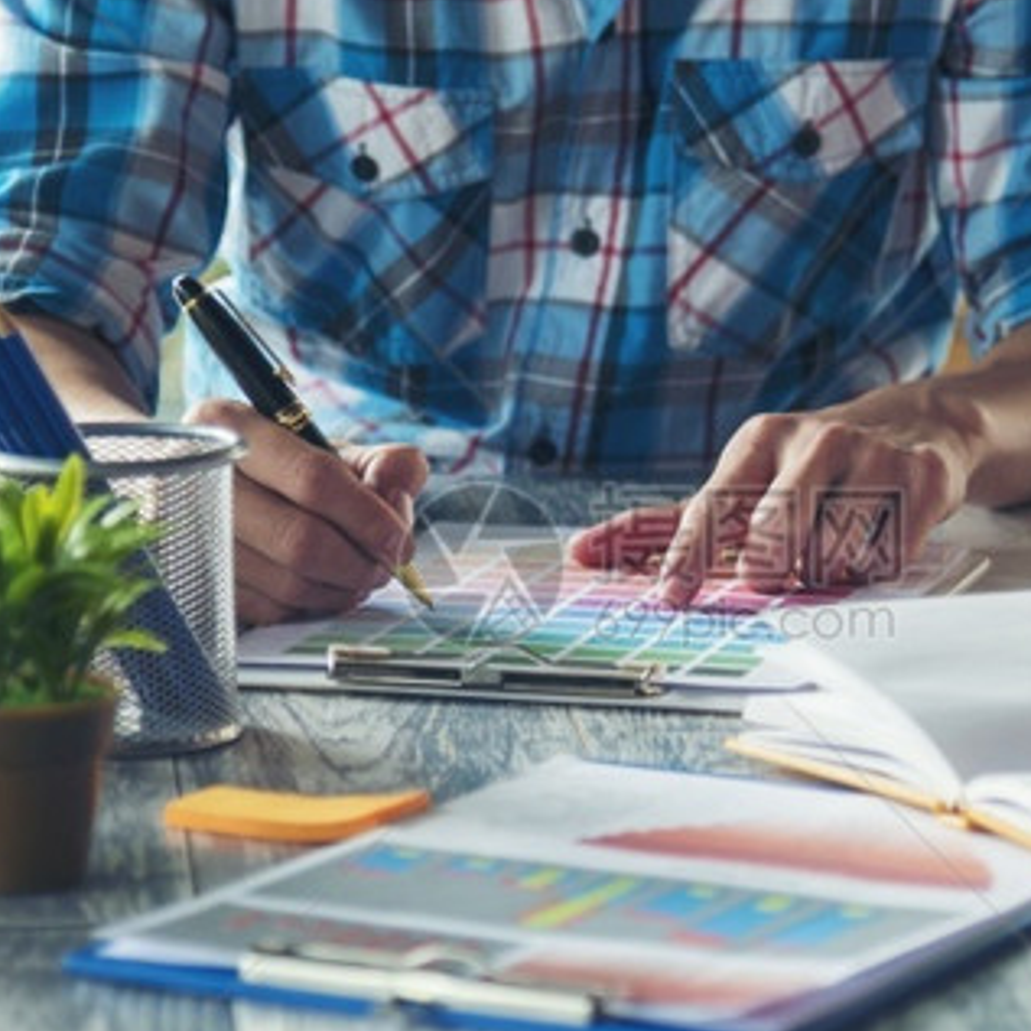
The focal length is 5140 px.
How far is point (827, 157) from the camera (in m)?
2.246
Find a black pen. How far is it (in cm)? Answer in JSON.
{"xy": [265, 385], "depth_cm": 185.6}
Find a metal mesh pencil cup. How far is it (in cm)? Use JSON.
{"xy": [183, 570], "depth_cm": 160.5}
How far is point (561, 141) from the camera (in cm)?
222.0
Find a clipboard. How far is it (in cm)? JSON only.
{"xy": [609, 915], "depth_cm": 140.4}
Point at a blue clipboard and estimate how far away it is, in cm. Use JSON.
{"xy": [570, 1006], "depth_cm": 132.4}
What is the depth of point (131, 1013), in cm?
134.6
